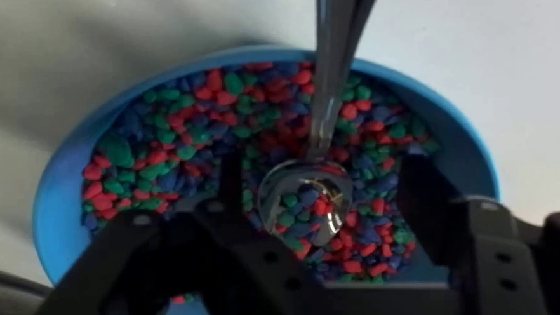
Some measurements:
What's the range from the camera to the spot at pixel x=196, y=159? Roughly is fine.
Its depth is about 19 cm.
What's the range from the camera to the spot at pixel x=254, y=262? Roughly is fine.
Its depth is about 9 cm.
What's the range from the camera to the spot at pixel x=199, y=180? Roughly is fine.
Its depth is about 20 cm.
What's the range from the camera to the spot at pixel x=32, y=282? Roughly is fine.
Its depth is about 28 cm.
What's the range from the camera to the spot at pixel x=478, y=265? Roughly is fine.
Its depth is about 10 cm.
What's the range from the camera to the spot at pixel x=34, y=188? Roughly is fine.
Its depth is about 23 cm.
